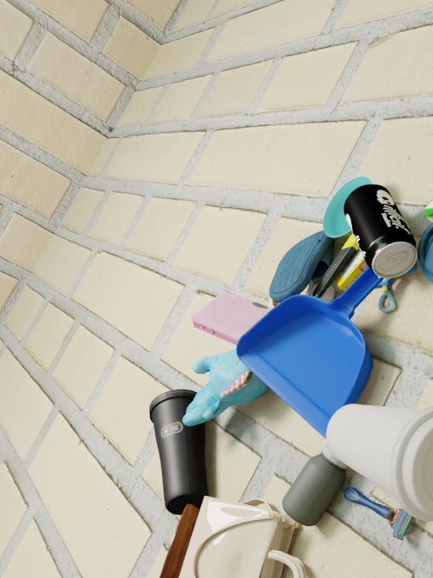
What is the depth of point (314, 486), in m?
1.000
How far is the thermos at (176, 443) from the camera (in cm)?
131.5
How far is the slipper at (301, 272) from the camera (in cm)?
129.3
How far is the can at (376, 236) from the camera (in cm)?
112.9
